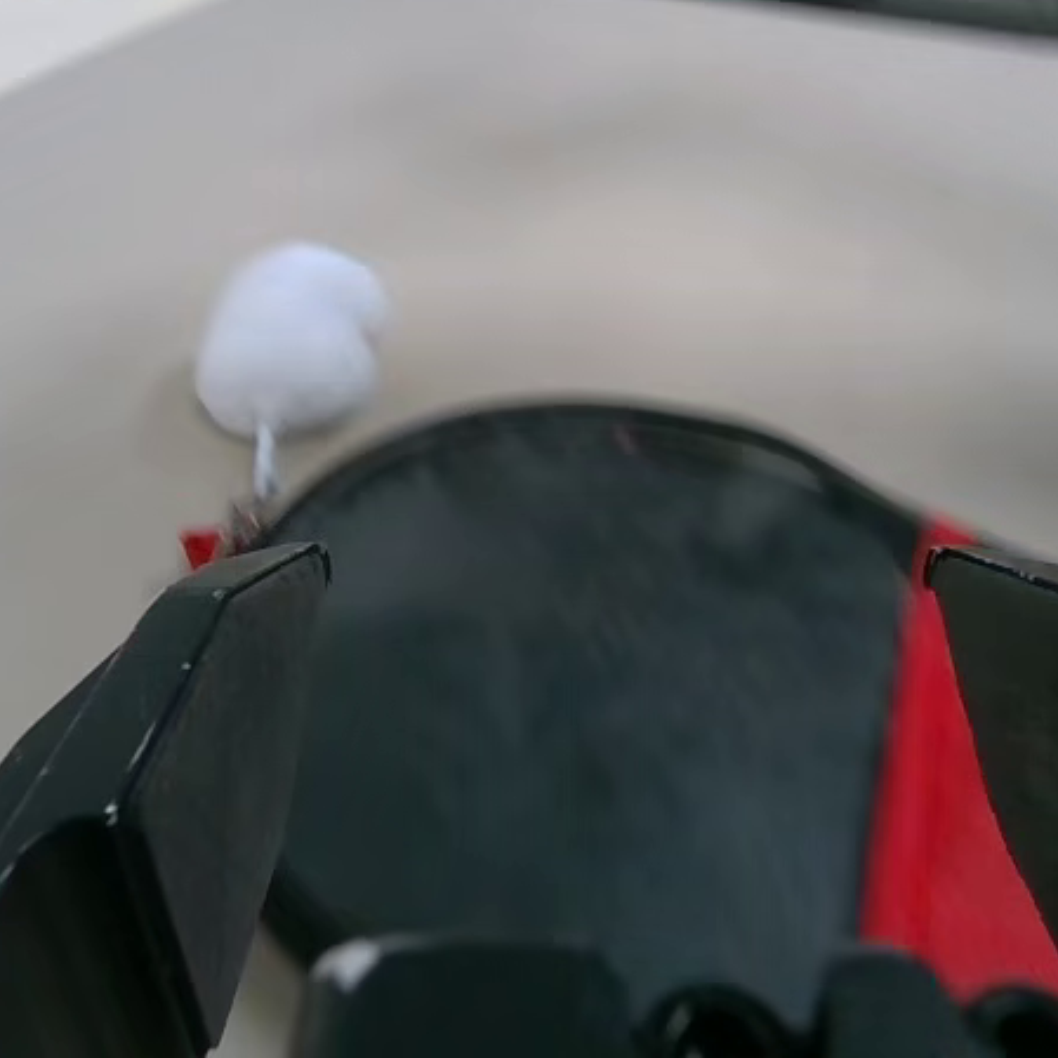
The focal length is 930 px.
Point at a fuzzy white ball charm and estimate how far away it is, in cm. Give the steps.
Position in the image: (300, 316)
Edge pixels: (222, 293), (345, 416)
Span in the image = √((345 − 222)² + (416 − 293)²) = 174 px
Physical span ≈ 5.6 cm
Distance = focal length × physical span ÷ span in the image = 930 × 5.6 ÷ 174 = 29.9 cm
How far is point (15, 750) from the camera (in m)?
0.06
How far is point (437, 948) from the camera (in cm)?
5.3
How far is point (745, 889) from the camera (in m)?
0.18
